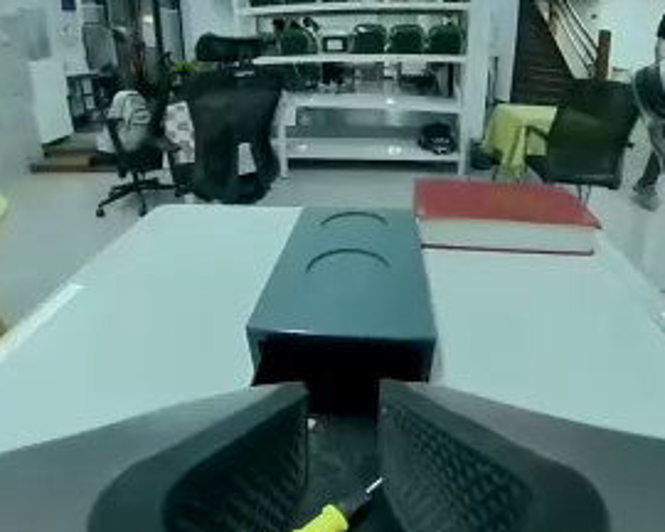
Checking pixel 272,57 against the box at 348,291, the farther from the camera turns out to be pixel 272,57.
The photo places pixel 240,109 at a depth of 1.69 metres.
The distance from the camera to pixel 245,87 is 1.65 metres.
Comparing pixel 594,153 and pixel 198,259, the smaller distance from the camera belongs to pixel 198,259.
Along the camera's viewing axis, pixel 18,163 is 3.55 metres out.
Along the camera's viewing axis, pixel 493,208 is 0.53 metres out.
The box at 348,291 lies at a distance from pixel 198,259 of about 0.29 metres.
